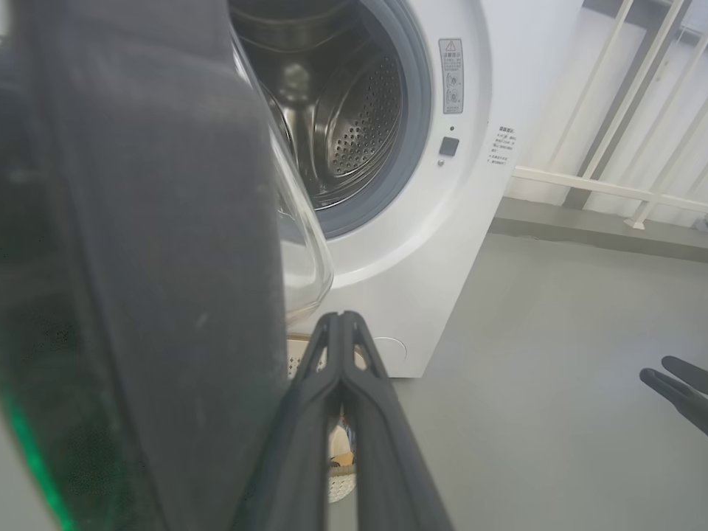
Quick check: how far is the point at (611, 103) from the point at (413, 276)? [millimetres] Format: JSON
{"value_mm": 1289}
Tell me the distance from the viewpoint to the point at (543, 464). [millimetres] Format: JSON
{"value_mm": 619}
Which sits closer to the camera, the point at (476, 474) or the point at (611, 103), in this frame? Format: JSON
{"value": "point at (476, 474)"}
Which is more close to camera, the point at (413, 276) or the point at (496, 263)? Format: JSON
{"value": "point at (413, 276)"}
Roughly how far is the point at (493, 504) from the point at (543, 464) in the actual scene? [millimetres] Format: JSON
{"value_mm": 135}
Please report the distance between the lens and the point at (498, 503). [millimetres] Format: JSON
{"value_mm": 550}
